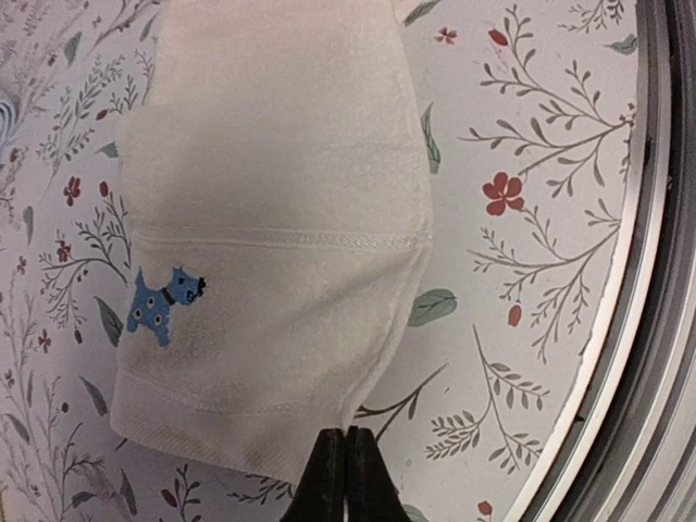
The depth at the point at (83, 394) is 163 mm.
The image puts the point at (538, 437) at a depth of 129 mm.
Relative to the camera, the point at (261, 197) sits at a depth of 151 mm.
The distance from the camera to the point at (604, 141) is 135 mm.
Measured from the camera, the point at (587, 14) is 140 mm away.
